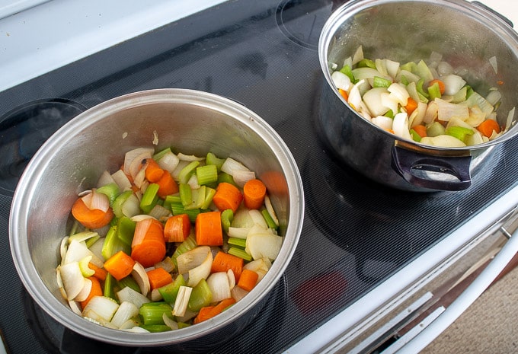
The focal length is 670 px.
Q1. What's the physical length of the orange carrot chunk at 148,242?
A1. About 4.6 centimeters.

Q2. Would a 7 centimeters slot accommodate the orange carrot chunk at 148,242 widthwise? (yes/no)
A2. Yes.

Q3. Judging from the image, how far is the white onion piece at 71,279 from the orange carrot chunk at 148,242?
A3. About 7.6 centimeters.

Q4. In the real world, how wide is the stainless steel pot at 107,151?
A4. About 24.8 centimeters.

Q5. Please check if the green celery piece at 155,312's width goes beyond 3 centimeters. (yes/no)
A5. No.

